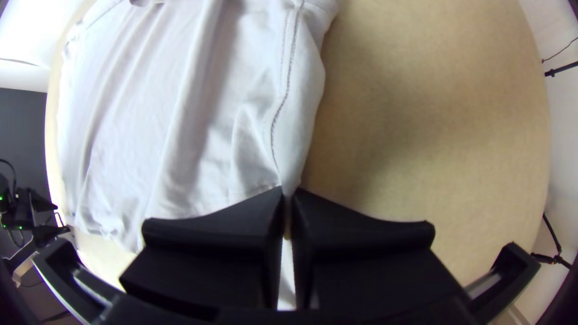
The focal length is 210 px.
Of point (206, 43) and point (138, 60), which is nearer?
point (206, 43)

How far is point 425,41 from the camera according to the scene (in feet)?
0.393

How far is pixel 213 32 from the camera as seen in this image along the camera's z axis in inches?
5.95

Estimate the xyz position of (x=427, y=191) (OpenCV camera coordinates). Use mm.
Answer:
(101, 39, 121)

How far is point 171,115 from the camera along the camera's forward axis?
6.42 inches

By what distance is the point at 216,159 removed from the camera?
5.81 inches

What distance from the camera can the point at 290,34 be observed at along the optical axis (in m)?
0.121

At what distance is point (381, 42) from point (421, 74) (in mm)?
38

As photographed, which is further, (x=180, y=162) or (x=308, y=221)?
(x=180, y=162)

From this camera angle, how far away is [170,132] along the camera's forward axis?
14.7cm

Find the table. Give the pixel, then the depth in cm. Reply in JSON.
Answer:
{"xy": [391, 144], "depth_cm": 12.8}

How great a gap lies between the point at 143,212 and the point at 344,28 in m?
0.260

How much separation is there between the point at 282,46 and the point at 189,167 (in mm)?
114

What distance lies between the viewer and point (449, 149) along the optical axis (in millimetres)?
118

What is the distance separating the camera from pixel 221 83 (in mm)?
153

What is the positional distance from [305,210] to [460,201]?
0.140m

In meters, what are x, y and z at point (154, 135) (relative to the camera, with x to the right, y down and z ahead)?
(-0.128, -0.002, 0.169)

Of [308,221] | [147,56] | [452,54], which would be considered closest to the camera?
[308,221]
